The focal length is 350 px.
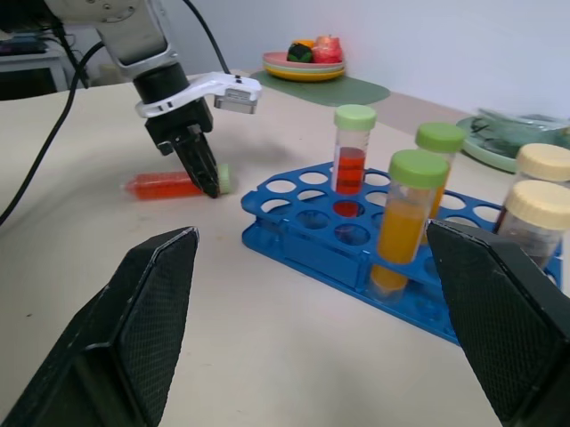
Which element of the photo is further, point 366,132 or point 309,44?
point 309,44

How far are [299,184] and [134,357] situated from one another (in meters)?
0.276

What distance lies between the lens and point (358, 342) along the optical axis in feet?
0.791

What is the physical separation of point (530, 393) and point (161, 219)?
13.18 inches

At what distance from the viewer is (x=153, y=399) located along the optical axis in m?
0.068

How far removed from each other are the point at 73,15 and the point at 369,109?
0.237 metres

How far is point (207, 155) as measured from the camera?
0.355 meters

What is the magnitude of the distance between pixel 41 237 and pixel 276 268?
22.0 centimetres

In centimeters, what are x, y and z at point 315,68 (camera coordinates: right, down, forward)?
(7.6, -31.0, 75.6)

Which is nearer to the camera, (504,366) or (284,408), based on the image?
(504,366)

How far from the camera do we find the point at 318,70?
2.495 ft

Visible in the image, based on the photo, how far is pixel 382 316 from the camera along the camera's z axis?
26.1 cm

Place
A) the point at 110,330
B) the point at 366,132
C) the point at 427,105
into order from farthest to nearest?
the point at 427,105, the point at 366,132, the point at 110,330

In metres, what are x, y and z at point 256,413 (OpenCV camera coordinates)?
(-0.013, 0.115, 0.198)

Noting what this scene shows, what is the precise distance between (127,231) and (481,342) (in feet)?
1.054

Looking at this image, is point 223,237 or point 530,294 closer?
point 530,294

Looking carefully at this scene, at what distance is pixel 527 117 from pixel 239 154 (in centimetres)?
43.4

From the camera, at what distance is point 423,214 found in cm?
21.8

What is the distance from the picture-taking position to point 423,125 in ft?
0.874

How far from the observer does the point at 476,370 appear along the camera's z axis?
0.077 meters

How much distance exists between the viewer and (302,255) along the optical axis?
28.4 cm

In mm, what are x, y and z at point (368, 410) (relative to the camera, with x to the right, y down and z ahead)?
(51, 114, 200)

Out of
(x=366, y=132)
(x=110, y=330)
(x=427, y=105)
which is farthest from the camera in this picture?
(x=427, y=105)
